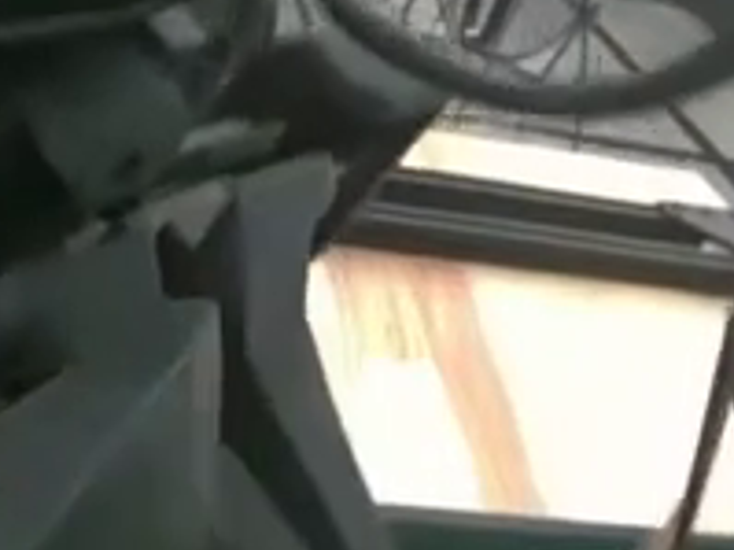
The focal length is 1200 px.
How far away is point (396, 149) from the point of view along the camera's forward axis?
243 millimetres

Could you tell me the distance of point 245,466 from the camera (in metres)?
0.164

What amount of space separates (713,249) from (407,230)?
0.679ft

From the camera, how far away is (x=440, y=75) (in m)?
0.187

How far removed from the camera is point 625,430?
58.4 cm

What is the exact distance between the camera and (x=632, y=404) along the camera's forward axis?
605 mm

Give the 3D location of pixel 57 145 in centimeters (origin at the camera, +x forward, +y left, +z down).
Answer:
(16.1, 4.2, -1.8)

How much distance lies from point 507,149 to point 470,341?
0.231 m

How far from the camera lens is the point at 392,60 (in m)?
0.190

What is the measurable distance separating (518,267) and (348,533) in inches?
21.03

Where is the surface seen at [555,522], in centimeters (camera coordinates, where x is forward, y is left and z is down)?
(47.4, -7.2, 9.3)

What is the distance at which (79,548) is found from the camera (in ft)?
0.234

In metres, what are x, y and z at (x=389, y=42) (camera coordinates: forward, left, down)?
(0.189, -0.003, -0.037)

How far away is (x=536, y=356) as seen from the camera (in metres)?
0.619

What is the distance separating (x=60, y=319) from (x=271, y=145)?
7.8 cm

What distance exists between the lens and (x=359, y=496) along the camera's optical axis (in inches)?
7.00

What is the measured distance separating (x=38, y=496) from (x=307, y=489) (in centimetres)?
10.5
